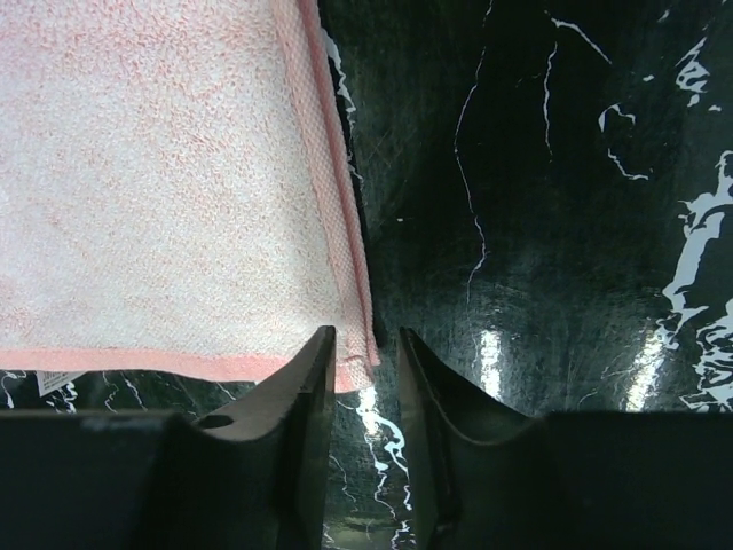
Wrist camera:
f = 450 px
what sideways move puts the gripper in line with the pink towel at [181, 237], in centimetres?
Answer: 6.4 centimetres to the left
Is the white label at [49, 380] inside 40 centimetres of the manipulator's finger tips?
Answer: Yes
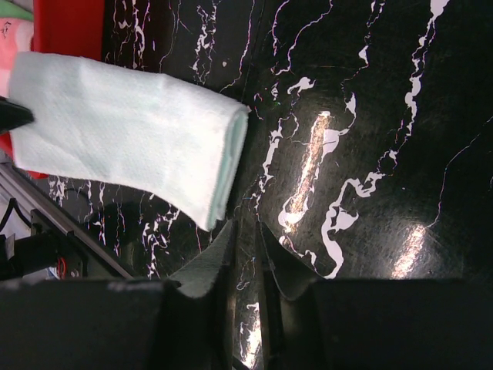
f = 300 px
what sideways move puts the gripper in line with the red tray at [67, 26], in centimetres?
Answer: 19.6 centimetres to the left
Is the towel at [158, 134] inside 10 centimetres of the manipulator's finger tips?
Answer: No
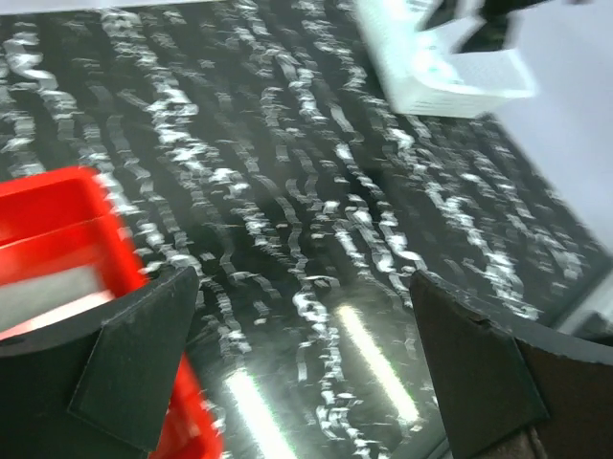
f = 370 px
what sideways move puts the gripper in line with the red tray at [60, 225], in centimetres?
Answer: 25.2 centimetres to the left
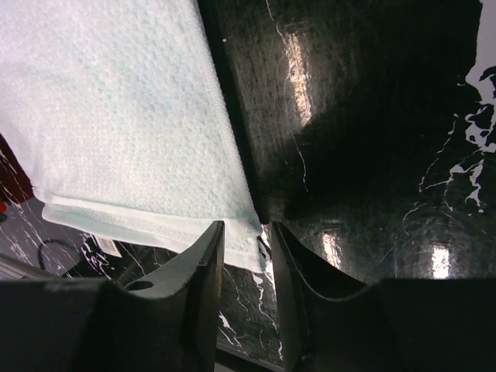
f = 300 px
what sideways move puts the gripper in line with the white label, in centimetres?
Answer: 13.4 centimetres to the left
